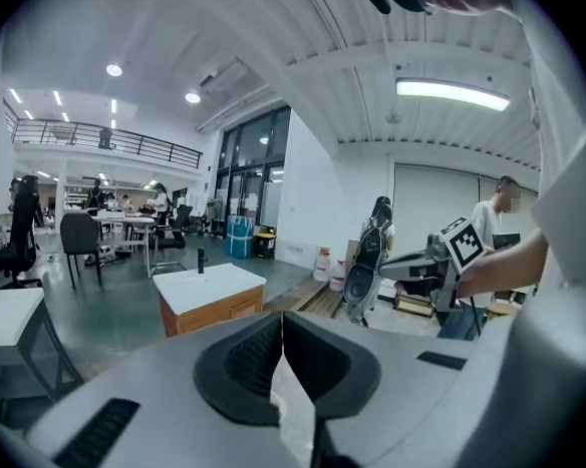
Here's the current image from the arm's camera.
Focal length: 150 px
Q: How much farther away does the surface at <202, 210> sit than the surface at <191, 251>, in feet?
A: ~8 feet.
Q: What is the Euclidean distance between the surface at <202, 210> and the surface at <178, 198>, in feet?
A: ~6 feet.
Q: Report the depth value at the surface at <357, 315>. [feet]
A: ~6 feet.
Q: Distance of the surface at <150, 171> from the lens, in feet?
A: ~13 feet.
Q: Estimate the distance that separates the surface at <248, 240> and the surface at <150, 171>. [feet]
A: ~16 feet.
